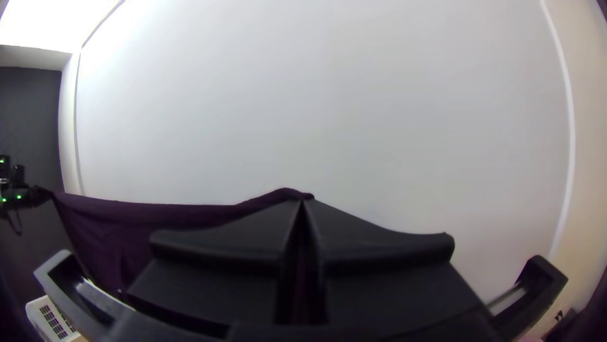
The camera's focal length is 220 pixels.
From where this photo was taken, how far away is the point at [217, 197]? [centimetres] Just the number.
45.1
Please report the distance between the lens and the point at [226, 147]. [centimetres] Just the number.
43.6
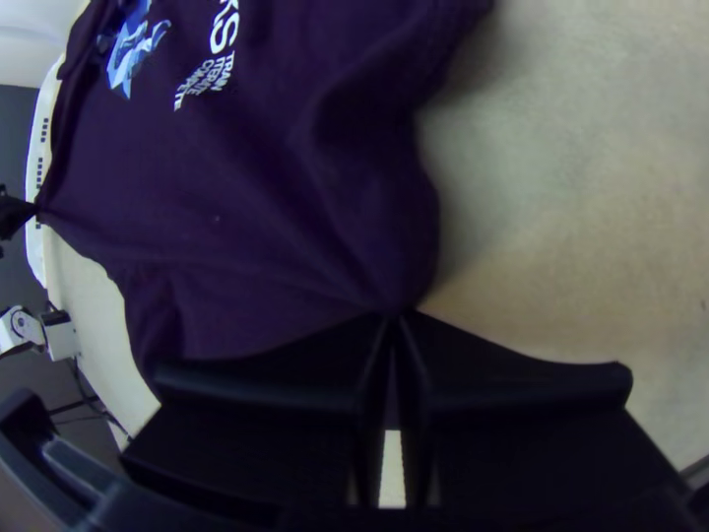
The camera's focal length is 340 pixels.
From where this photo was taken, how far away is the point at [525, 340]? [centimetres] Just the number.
10.1
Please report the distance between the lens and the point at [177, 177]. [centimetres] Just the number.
15.3
